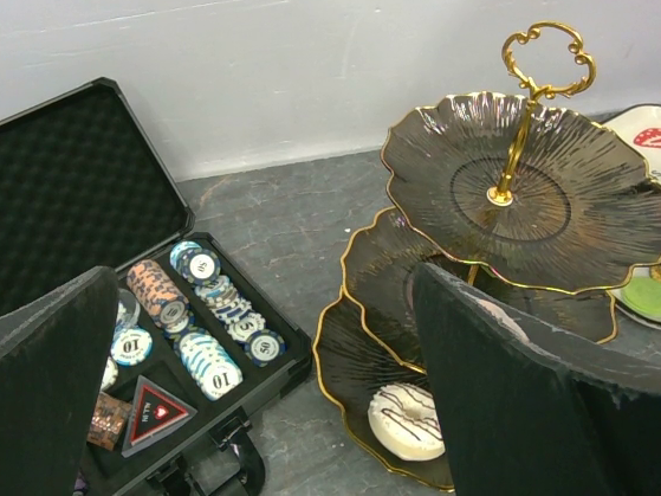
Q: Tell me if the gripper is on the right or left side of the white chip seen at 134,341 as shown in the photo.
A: Right.
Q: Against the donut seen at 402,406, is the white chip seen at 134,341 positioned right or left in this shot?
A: Left.
